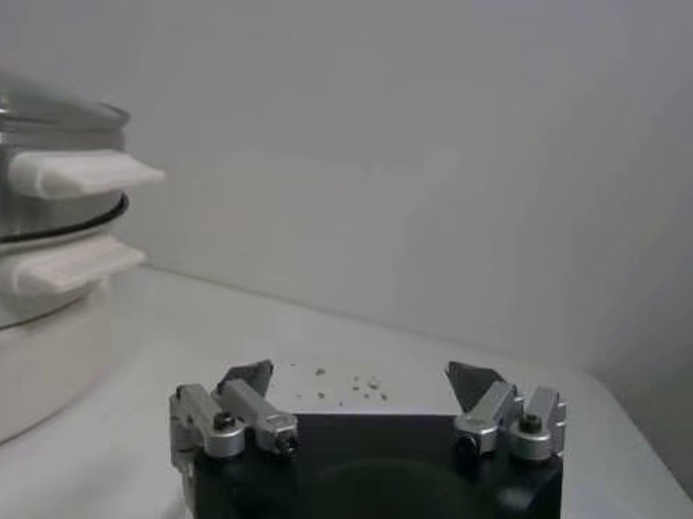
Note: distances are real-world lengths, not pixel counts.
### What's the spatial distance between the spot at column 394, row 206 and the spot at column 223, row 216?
The distance from the spot at column 394, row 206 to the spot at column 223, row 216 is 228 millimetres.

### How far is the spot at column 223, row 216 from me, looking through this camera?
Measured from the camera, the spot at column 223, row 216 is 616 millimetres away.

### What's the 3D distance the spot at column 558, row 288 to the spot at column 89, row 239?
The distance of the spot at column 558, row 288 from the spot at column 89, row 239 is about 507 millimetres.

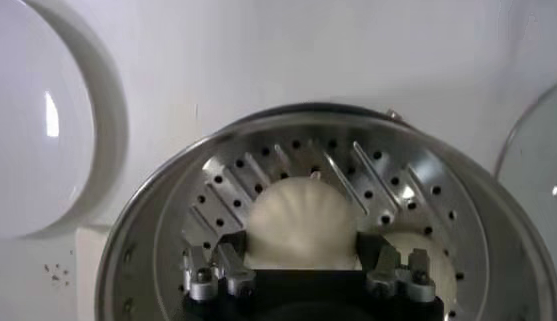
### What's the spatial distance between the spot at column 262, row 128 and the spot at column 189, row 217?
The distance from the spot at column 262, row 128 to the spot at column 189, row 217 is 131 millimetres.

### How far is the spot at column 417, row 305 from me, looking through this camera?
Measured from the camera, the spot at column 417, row 305 is 142 millimetres away.

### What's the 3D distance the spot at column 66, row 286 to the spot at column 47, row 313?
The distance of the spot at column 66, row 286 from the spot at column 47, row 313 is about 62 millimetres.

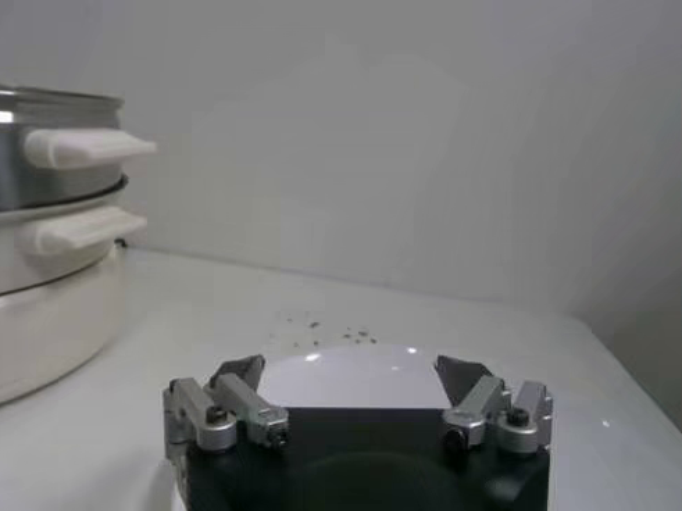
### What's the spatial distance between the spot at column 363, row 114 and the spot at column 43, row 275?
The distance from the spot at column 363, row 114 to the spot at column 43, row 275 is 413 millimetres.

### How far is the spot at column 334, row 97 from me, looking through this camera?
Measured from the camera, the spot at column 334, row 97 is 591 millimetres away.

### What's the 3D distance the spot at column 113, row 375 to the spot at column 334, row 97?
The distance of the spot at column 113, row 375 from the spot at column 334, row 97 is about 416 millimetres.

